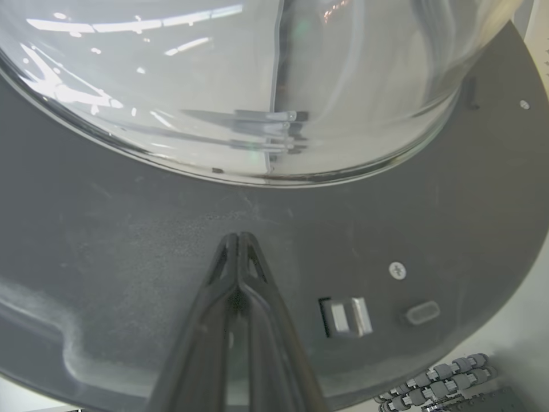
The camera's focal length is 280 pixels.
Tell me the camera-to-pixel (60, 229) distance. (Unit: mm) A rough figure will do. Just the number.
104
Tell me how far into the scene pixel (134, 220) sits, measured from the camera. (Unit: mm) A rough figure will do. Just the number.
116
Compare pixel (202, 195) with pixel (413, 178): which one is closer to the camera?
pixel (202, 195)
